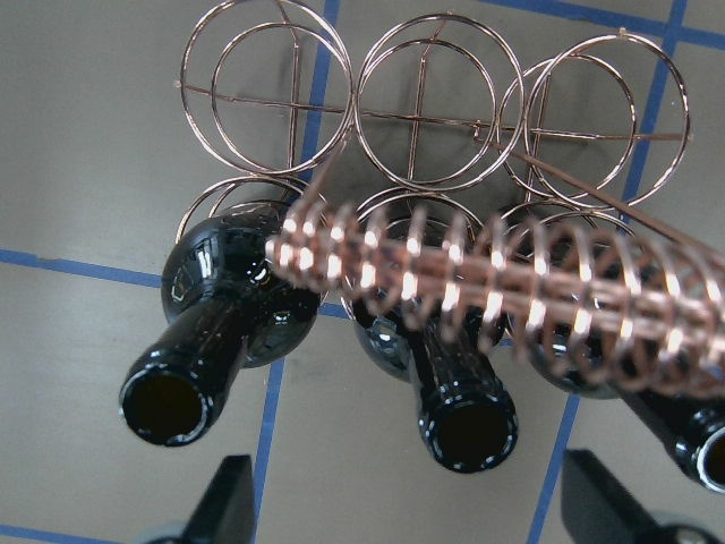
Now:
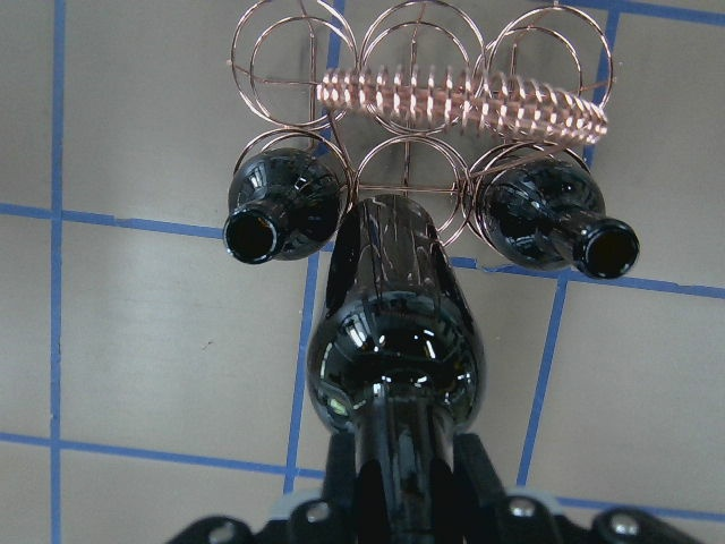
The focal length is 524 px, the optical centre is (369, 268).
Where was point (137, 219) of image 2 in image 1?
[65, 260]
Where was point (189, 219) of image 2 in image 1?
[131, 264]
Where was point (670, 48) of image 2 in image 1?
out of view
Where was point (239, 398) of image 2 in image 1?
[186, 481]
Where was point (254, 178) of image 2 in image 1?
[202, 255]
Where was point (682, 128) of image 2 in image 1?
out of view
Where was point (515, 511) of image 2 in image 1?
on the gripper
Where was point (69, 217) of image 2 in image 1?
out of view
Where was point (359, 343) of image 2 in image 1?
out of view
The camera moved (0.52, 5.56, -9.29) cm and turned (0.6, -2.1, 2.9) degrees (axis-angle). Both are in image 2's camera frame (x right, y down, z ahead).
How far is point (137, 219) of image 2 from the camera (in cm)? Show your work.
Match in image 1: (65, 260)
Lens distortion: small
Without the rotation = (65, 260) rotated by (-0.6, 2.1, -2.9) degrees = (90, 280)
Parallax in y = 280 - 219 = 61 px
Pixels from centre = 280 - 268 = 12 px
Depth = (focal length * move down - pixels from centre * move ahead) / parallax = (524 * 5.56 - 12 * (-9.29)) / 61 = (2913.44 - (-111.48)) / 61 = 3024.92 / 61 = 49.6 cm
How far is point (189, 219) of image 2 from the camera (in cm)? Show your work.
Match in image 1: (131, 264)
Lens distortion: small
Without the rotation = (131, 264) rotated by (-0.6, 2.1, -2.9) degrees = (154, 281)
Parallax in y = 281 - 219 = 62 px
Pixels from centre = 281 - 268 = 13 px
Depth = (focal length * move down - pixels from centre * move ahead) / parallax = (524 * 5.56 - 13 * (-9.29)) / 62 = (2913.44 - (-120.77)) / 62 = 3034.21 / 62 = 48.9 cm
